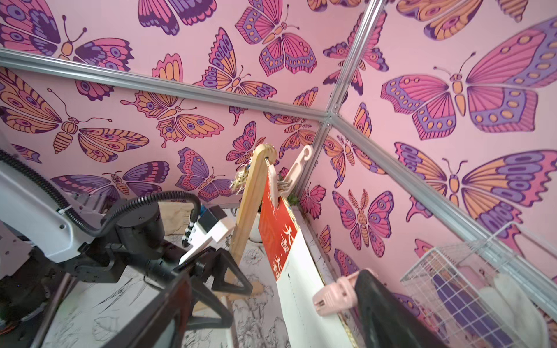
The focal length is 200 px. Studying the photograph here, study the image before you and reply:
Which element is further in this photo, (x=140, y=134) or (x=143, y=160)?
(x=143, y=160)

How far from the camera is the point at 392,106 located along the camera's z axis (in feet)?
1.750

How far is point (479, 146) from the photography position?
0.378 m

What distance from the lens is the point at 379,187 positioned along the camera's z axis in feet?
1.854

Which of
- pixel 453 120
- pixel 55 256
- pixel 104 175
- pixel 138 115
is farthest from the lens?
pixel 104 175

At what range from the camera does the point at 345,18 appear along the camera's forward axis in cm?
57.5

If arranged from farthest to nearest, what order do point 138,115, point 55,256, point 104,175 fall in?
1. point 104,175
2. point 138,115
3. point 55,256

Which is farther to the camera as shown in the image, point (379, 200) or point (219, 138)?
point (219, 138)

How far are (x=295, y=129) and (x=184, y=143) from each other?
393 millimetres

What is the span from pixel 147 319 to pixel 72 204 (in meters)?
0.297

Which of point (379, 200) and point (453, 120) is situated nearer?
point (453, 120)

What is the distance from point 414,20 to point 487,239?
47.9 cm

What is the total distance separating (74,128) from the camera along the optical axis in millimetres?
509

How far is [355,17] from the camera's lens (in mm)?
583

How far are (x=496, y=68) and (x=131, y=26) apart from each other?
0.746m

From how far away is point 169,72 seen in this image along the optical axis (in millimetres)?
510

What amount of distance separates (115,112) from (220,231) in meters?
0.488

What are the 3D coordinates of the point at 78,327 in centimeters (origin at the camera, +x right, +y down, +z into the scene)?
(-41.5, 29.8, 40.1)

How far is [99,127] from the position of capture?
0.526m

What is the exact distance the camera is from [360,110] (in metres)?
0.630

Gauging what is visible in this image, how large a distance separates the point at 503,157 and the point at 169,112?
2.472 feet

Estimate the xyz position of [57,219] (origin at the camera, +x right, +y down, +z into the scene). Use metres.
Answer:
(-0.282, 0.054, 0.244)

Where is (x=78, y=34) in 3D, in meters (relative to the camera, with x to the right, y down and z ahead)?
(-0.442, -0.287, 0.416)
